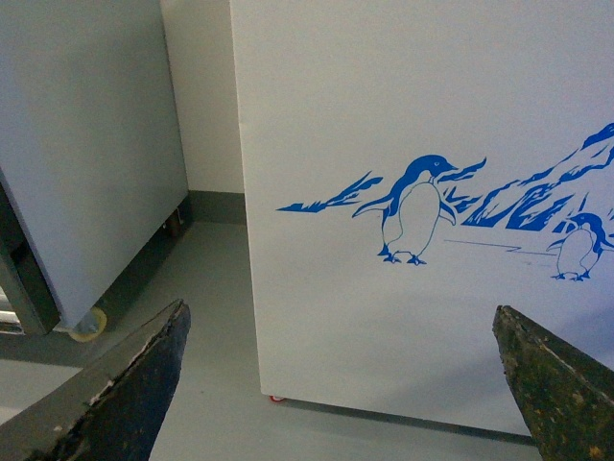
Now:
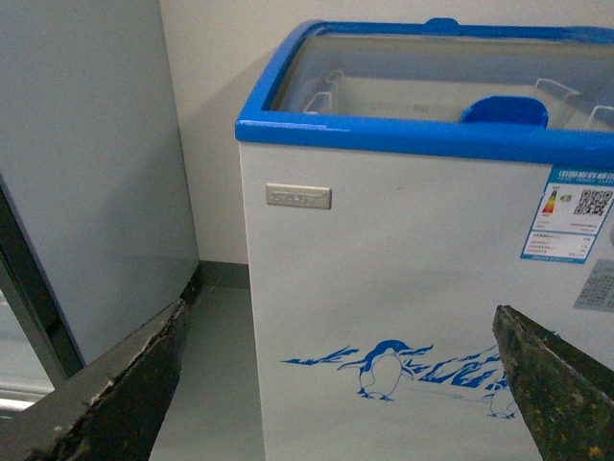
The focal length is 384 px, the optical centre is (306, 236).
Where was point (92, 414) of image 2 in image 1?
on the gripper
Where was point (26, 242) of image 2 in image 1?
[33, 254]
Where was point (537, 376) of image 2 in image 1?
on the gripper
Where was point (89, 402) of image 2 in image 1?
on the gripper
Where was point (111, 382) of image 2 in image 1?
on the gripper
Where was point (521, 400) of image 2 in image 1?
on the gripper
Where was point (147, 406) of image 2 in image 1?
on the gripper
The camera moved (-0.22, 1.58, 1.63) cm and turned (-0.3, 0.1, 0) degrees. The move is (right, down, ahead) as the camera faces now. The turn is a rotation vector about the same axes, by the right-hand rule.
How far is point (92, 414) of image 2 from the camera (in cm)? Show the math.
Same point in image 1: it moves with the camera, so can't triangulate
Estimated depth ≈ 6.2 cm
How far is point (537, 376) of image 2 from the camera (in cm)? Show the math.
Same point in image 1: it moves with the camera, so can't triangulate
Estimated depth ≈ 8.4 cm
